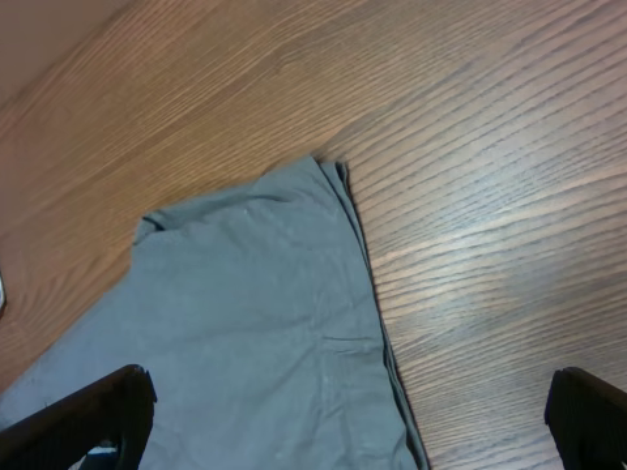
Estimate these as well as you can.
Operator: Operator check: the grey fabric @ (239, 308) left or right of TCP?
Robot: left
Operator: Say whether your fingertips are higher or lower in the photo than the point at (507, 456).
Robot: higher
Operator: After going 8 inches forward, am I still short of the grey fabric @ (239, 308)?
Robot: yes
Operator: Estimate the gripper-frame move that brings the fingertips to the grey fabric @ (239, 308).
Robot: left: 4.3 inches; down: 6.7 inches; forward: 10.8 inches
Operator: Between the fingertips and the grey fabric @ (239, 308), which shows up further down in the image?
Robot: the fingertips
